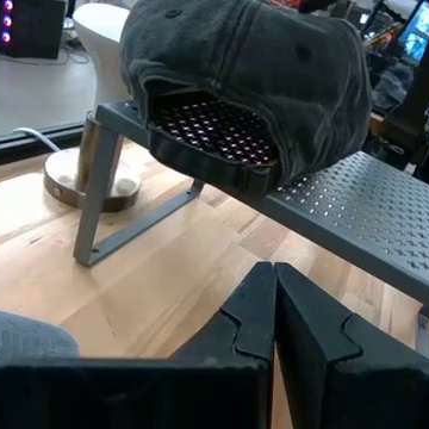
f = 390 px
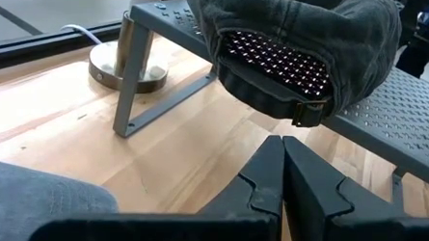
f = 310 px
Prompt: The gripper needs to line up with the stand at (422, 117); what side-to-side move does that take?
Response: right: 147 mm

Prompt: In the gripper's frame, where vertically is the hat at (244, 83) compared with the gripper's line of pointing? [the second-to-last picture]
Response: up: 52 mm

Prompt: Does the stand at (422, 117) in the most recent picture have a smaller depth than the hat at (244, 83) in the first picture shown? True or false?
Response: false

